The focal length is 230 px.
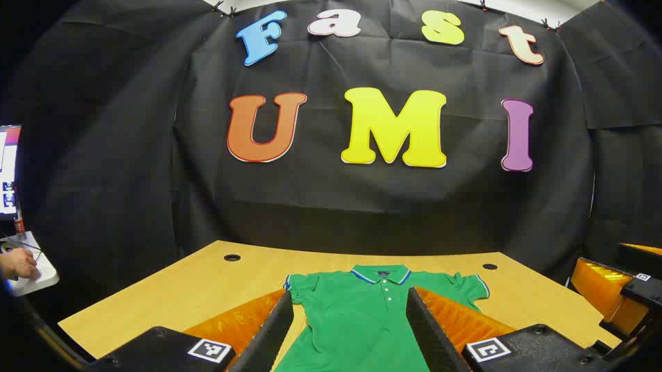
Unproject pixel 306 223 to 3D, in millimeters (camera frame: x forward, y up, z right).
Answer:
(745, -147, -84)

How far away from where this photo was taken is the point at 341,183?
0.730m

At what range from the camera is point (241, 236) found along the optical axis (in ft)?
2.562

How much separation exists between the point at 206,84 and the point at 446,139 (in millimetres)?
1013

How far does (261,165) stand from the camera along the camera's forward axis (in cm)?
76.2

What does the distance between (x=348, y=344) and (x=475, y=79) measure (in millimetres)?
1004

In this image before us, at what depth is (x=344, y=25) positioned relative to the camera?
73.7cm

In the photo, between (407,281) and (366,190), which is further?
(366,190)

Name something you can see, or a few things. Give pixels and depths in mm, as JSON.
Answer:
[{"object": "wooden table", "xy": [190, 283], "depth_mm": 428}, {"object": "green polo shirt", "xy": [359, 345], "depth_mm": 282}]

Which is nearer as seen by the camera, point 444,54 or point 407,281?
point 407,281

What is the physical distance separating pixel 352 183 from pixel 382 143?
0.600 feet

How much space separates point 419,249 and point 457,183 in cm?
29.3

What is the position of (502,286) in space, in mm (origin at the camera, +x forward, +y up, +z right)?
(391, -304, 443)

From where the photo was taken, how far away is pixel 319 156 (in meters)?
0.743

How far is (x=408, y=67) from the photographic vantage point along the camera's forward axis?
2.245 feet

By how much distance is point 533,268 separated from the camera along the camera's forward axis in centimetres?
52.7

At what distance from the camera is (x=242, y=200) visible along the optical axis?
764mm

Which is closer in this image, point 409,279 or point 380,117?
point 409,279
